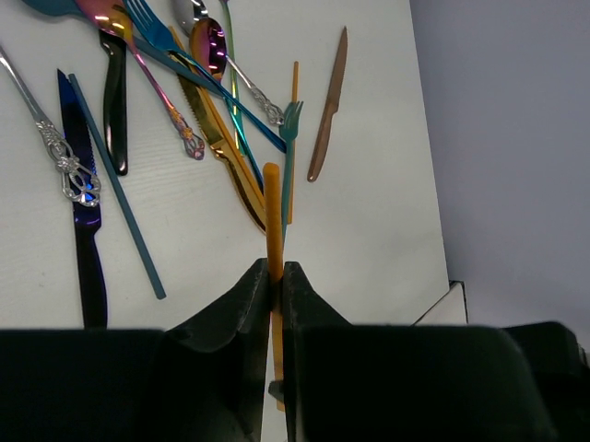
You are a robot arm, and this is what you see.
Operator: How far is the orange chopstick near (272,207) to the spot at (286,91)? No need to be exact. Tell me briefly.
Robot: I'd say 32 centimeters.
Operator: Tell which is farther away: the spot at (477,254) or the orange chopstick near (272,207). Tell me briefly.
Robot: That's the spot at (477,254).
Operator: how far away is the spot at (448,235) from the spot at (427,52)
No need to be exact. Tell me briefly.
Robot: About 34 centimeters.
